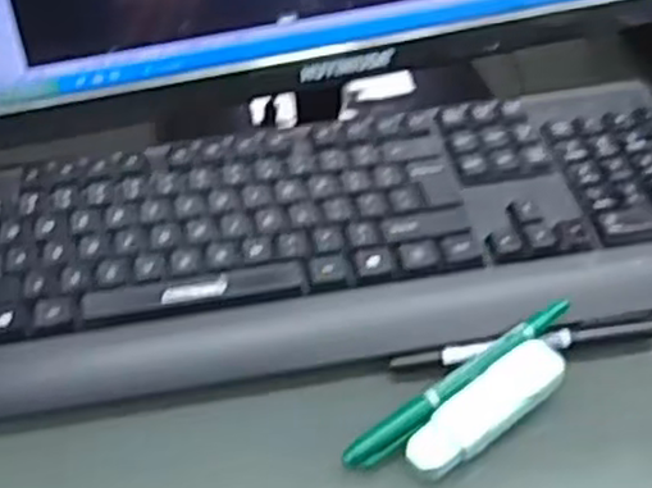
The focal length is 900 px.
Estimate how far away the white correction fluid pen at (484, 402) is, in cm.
42.4
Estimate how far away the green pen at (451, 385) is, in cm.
43.6
